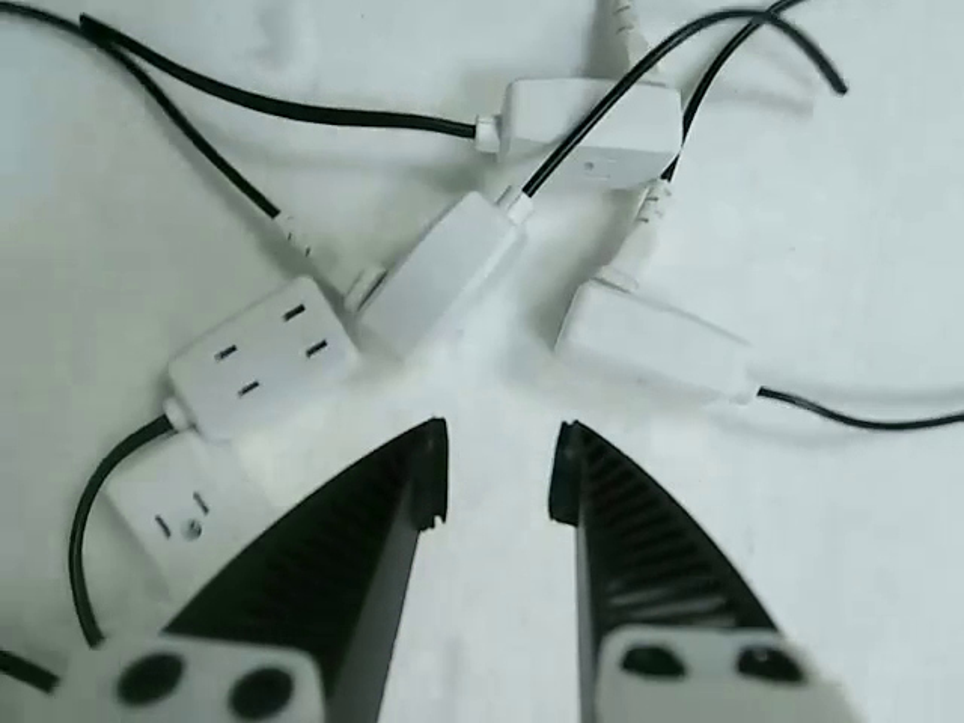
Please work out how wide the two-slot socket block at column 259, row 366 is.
Probably around 3.2 centimetres.
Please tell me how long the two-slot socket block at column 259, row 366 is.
I'd guess 5.2 centimetres.
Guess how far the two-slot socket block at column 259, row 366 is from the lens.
It's about 20.5 centimetres away.
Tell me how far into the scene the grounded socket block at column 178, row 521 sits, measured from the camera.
I'd say 18.7 centimetres.
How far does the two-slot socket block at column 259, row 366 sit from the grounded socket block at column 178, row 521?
My estimate is 4.8 centimetres.
